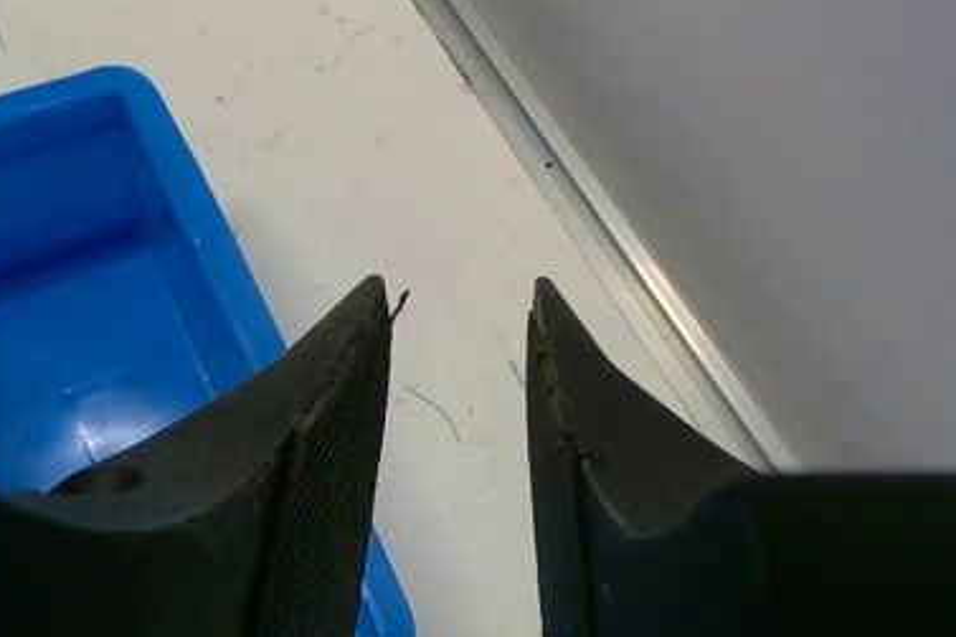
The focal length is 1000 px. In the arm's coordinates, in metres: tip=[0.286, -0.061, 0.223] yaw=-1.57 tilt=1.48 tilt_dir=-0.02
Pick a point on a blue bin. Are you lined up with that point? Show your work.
Blue bin: at (54, 293)
Where the gripper would land if lowered vertically: (351, 593)
Offset right in the image ~ -0.113 m
Offset up in the image ~ 0.093 m
Image right, in the arm's axes = (cos(yaw), sin(yaw)) = (cos(-1.57), sin(-1.57)) = (0.001, -1.000)
Image up, in the arm's axes = (-sin(yaw), cos(yaw)) = (1.000, 0.001)
Move = offset right * image right + offset up * image up = -0.113 * (0.001, -1.000) + 0.093 * (1.000, 0.001) = (0.093, 0.113) m
Goal = tip + move = (0.286, -0.061) + (0.093, 0.113) = (0.379, 0.052) m
Distance to move = sqrt(0.093**2 + 0.113**2) = 0.146 m
Lined up (within 0.02 m)? 0.146 >= 0.02, so no
